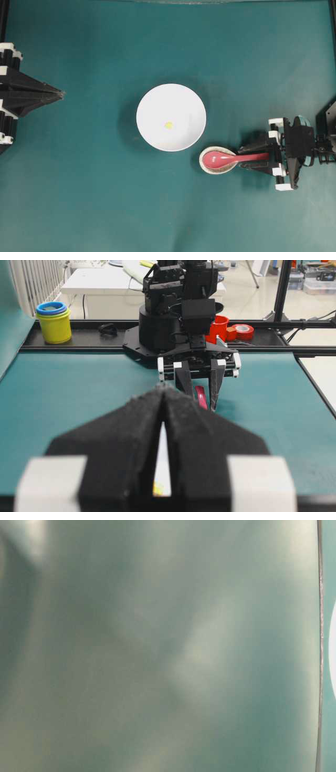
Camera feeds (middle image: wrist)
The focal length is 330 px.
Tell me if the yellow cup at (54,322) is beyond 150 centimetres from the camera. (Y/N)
N
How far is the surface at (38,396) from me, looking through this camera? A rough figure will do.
approx. 64 centimetres
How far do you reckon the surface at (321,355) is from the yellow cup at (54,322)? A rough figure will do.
approx. 65 centimetres
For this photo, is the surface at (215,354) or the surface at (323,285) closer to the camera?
the surface at (215,354)
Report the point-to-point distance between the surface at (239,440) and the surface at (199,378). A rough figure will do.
approx. 51 centimetres
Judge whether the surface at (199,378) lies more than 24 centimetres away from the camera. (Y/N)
Y
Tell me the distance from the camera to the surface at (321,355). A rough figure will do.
approx. 82 centimetres
